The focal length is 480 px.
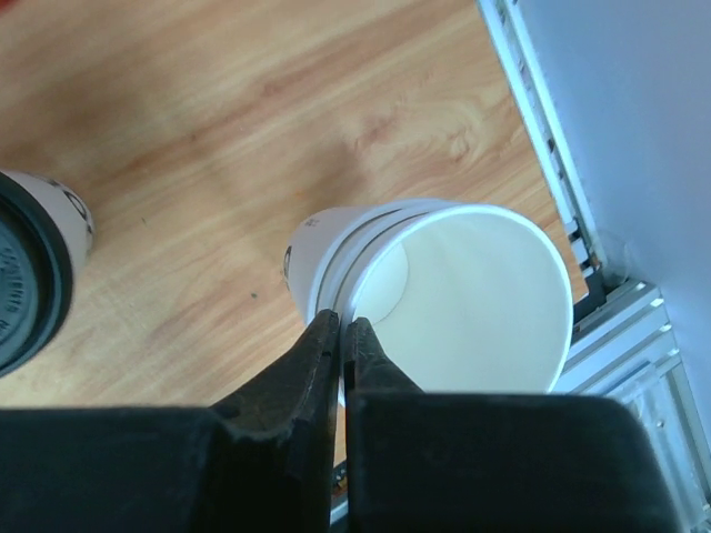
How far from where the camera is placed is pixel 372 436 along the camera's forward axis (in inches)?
1.30

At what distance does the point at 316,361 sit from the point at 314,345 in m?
0.010

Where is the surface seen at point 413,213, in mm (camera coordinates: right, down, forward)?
(20, -18, 161)

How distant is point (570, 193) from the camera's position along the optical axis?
40.8cm

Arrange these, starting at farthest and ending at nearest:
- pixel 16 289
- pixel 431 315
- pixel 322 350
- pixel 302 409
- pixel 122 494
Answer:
pixel 431 315 → pixel 16 289 → pixel 322 350 → pixel 302 409 → pixel 122 494

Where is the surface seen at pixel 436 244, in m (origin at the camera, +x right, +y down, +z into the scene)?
(0.038, -0.010, 0.223)

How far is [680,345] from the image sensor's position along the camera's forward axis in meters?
0.430

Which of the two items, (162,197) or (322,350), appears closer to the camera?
(322,350)

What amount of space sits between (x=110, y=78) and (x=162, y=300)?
0.133m

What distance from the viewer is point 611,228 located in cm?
41.7

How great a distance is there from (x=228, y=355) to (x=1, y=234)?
17.6 centimetres

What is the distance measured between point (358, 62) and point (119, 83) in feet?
0.462

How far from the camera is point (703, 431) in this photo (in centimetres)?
46.9

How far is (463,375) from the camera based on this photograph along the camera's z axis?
198mm

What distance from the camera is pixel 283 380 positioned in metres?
0.091

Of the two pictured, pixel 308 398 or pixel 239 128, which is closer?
pixel 308 398

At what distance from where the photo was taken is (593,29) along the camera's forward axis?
0.311 metres

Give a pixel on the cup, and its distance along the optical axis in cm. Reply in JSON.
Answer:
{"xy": [440, 294], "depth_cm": 22.6}
